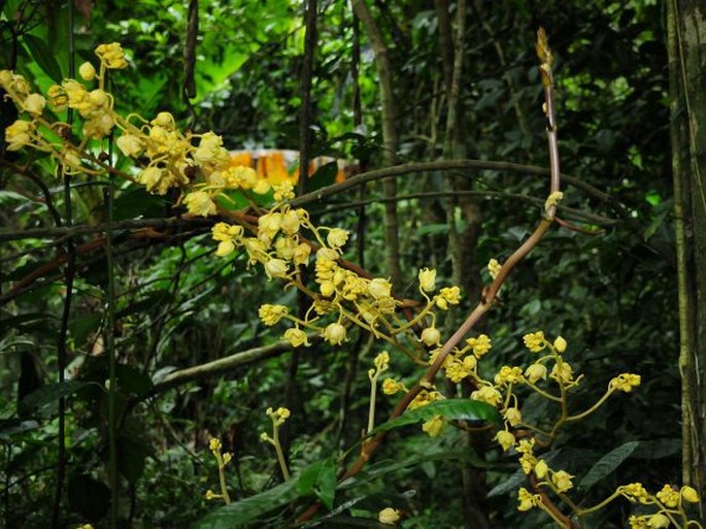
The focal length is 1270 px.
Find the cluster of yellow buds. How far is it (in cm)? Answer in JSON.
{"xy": [274, 437], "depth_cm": 151.9}
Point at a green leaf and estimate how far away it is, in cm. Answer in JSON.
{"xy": [446, 412], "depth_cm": 138.7}
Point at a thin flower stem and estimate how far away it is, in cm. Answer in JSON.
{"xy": [372, 403], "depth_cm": 149.9}
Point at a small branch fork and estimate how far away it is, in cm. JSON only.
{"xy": [492, 289], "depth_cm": 159.3}
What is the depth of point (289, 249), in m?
1.528
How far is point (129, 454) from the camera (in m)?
2.273
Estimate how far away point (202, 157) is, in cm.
149.9
